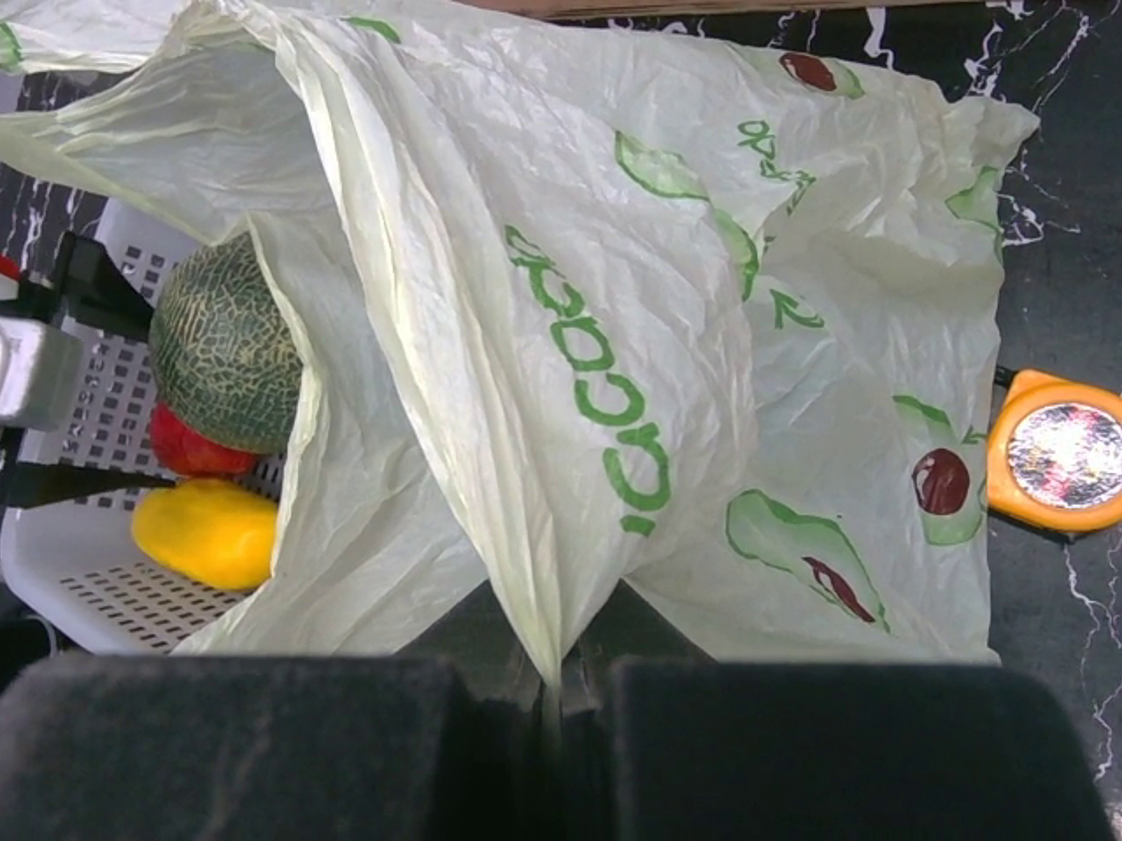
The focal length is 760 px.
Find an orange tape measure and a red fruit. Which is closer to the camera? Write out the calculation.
Orange tape measure: pixel (1073, 438), depth: about 28.5 cm
Red fruit: pixel (184, 456), depth: about 44.8 cm
Depths: 28.5 < 44.8
Closer to the camera: orange tape measure
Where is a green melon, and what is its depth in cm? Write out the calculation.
Pixel: (227, 363)
Opposite edges: (182, 262), (260, 452)
Size in the image = sqrt((260 - 182)^2 + (452 - 262)^2) = 205 px
Actual size: about 10.1 cm
Depth = focal length * actual size / size in the image = 760 * 10.1 / 205 = 37.4 cm
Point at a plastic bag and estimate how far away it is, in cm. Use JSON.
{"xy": [628, 240], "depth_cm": 12.2}
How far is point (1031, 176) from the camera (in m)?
0.322
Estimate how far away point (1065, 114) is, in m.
0.320
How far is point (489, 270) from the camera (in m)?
0.109
